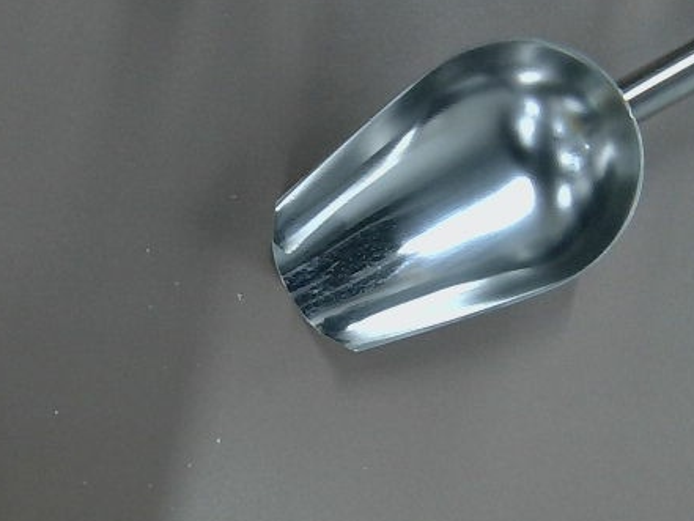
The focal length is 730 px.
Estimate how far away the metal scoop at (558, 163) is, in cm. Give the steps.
Actual span ≈ 8.8 cm
Opposite edges: (518, 41), (591, 262)
Apparent span = √((591 - 518)² + (262 - 41)²) = 233 px
Depth = focal length · actual span / apparent span = 730 · 8.8 / 233 = 27.6 cm
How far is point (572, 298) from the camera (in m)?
0.316
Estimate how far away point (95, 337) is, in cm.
31.1
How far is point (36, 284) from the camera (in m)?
0.310
